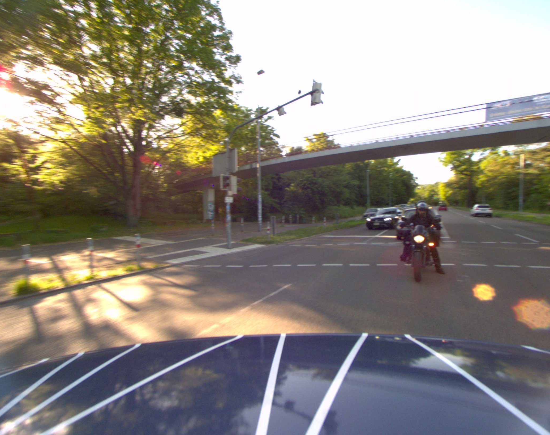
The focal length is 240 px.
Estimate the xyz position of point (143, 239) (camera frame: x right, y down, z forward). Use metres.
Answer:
(-7.42, 1.22, 14.01)

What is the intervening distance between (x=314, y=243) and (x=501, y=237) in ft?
27.8

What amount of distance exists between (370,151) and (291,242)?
8970 mm

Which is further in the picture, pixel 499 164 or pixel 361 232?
pixel 499 164

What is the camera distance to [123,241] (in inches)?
523

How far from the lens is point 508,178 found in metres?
37.5

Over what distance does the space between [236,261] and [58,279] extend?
15.6 feet

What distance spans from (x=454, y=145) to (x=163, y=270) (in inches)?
676

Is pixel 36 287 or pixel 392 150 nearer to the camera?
pixel 36 287

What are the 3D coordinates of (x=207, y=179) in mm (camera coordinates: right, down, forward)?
(-6935, -3952, 25193)

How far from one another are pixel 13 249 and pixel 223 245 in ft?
30.9

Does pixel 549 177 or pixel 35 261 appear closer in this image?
pixel 35 261

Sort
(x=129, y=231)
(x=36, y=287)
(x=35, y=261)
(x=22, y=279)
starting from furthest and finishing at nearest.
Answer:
(x=129, y=231)
(x=35, y=261)
(x=22, y=279)
(x=36, y=287)

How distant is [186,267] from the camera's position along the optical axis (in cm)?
774

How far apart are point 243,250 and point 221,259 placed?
162 centimetres

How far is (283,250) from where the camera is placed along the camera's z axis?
10417mm

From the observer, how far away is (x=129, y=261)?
8485 mm

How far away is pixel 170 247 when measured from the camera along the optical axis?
11.4 m

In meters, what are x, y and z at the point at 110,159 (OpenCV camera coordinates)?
(-10.98, -3.87, 16.53)

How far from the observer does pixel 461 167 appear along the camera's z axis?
58184mm

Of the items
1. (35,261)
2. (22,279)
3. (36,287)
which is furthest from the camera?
(35,261)

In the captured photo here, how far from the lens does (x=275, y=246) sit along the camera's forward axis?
11562 mm

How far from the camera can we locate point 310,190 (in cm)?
2536
